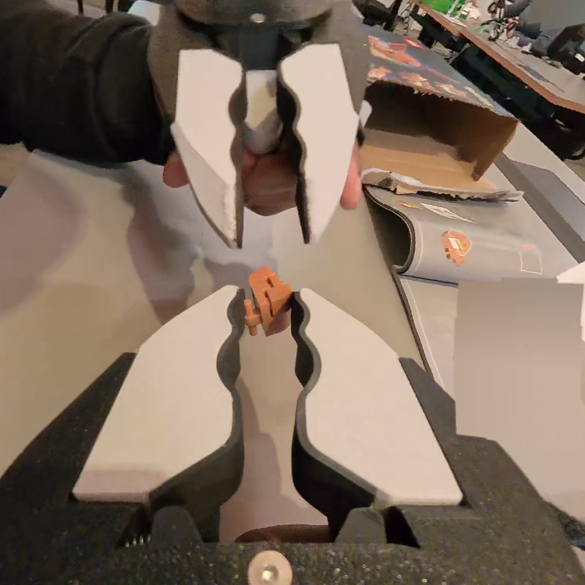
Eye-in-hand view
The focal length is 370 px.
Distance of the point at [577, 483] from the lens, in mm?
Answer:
233 mm
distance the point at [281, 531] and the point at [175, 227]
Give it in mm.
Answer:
218 mm
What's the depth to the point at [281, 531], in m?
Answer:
0.16 m
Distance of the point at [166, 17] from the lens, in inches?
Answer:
7 in
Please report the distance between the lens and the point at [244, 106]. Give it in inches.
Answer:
7 in
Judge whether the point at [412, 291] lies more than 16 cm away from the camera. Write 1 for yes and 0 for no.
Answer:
1
